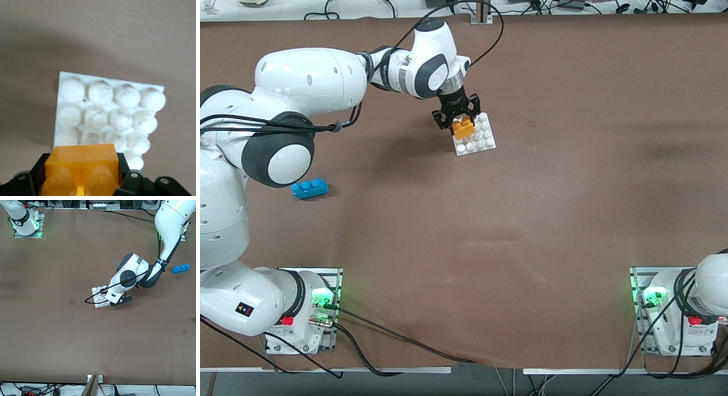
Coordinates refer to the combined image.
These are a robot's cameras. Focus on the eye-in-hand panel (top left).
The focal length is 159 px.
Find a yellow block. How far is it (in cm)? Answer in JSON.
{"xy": [81, 157], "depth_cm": 13.9}
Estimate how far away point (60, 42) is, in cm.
17.0
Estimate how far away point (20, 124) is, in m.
0.203
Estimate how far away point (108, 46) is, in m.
0.176
